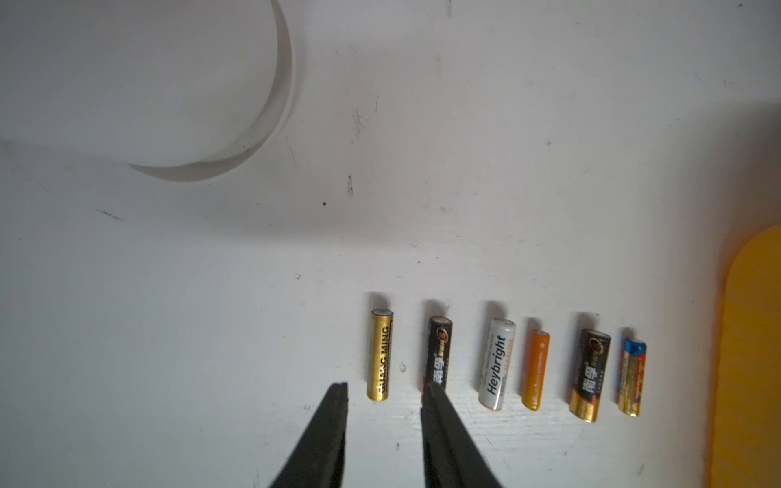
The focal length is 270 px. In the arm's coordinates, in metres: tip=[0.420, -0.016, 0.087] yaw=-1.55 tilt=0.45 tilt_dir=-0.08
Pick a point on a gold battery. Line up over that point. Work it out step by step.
Gold battery: at (380, 314)
Going straight down, the gripper lands at: (382, 329)
Gap right in the image ≈ -0.001 m
Gap up in the image ≈ 0.008 m
Image right, in the arm's axes = (cos(yaw), sin(yaw)) = (cos(-1.55), sin(-1.55)) = (0.021, -1.000)
Image up, in the arm's axes = (-sin(yaw), cos(yaw)) = (1.000, 0.021)
Move = gap right × image right + gap up × image up = -0.001 × (0.021, -1.000) + 0.008 × (1.000, 0.021) = (0.008, 0.001) m
New position = tip + move = (0.420, -0.016) + (0.008, 0.001) = (0.428, -0.015) m
Distance to move = √(0.008² + 0.001²) = 0.008 m
Lined up to begin with (within 0.02 m)? 0.008 < 0.02, so yes
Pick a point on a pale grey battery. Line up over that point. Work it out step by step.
Pale grey battery: at (502, 327)
Going straight down, the gripper lands at: (382, 329)
Gap right in the image ≈ 0.070 m
Gap up in the image ≈ 0.001 m
Image right, in the arm's axes = (cos(yaw), sin(yaw)) = (cos(-1.55), sin(-1.55)) = (0.021, -1.000)
Image up, in the arm's axes = (-sin(yaw), cos(yaw)) = (1.000, 0.021)
Move = gap right × image right + gap up × image up = 0.070 × (0.021, -1.000) + 0.001 × (1.000, 0.021) = (0.002, -0.070) m
New position = tip + move = (0.420, -0.016) + (0.002, -0.070) = (0.422, -0.086) m
Distance to move = √(0.002² + (-0.070)²) = 0.070 m
Lined up to begin with (within 0.02 m)? 0.070 ≥ 0.02, so no
